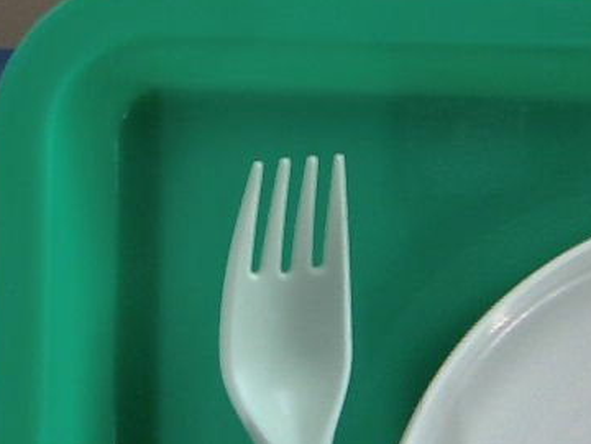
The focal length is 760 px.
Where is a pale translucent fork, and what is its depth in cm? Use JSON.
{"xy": [283, 316], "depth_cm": 15.8}
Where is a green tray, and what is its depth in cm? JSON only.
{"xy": [509, 120], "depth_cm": 19.5}
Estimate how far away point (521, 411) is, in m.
0.19
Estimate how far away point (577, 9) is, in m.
0.16
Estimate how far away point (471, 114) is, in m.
0.20
